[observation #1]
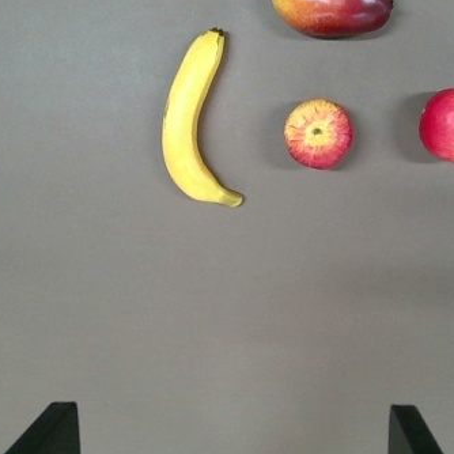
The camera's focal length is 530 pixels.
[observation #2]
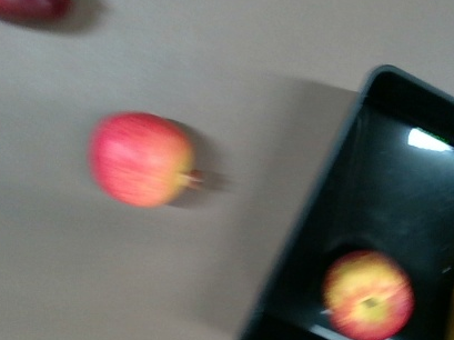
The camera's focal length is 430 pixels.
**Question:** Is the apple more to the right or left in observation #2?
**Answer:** right

